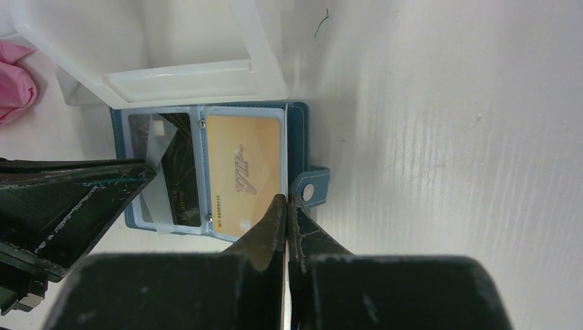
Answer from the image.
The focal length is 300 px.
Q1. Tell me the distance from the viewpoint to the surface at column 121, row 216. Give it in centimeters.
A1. 25.4 centimeters.

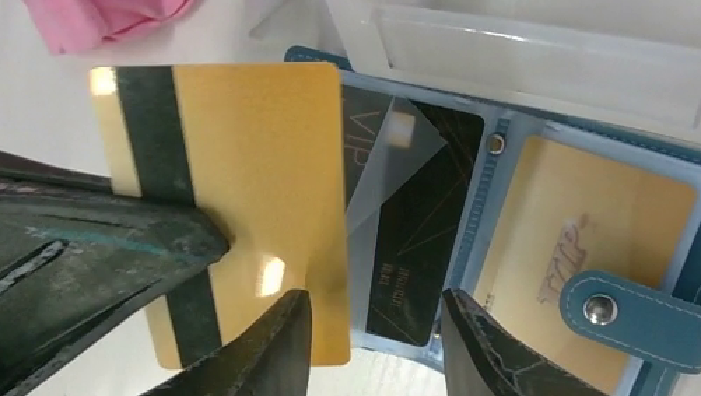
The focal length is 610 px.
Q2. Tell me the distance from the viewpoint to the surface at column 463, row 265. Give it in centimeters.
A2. 21.1 centimeters.

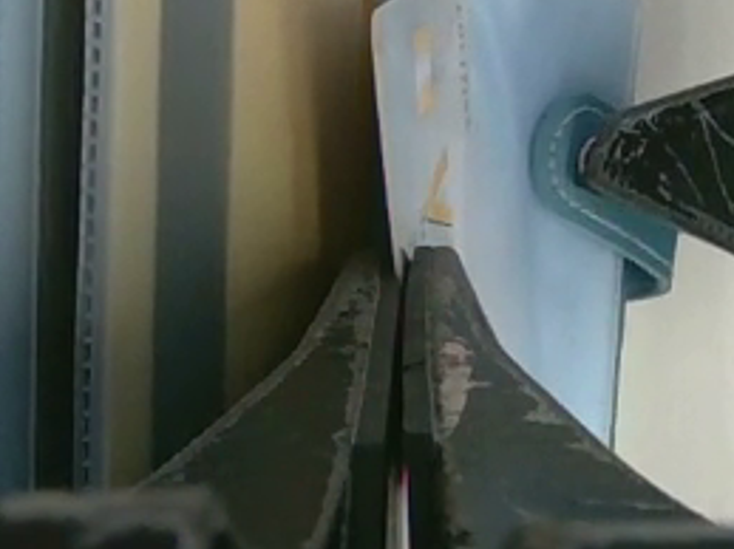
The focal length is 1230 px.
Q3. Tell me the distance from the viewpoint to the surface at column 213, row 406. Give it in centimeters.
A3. 12.5 centimeters.

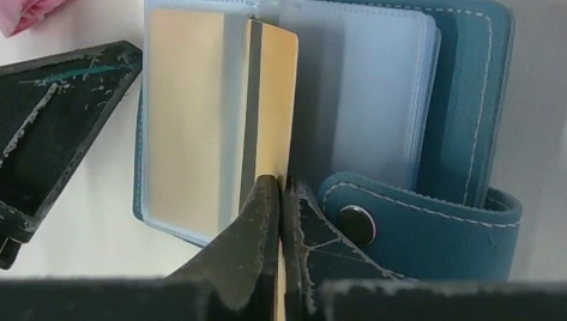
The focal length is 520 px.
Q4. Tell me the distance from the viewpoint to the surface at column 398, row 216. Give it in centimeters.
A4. 12.7 centimeters.

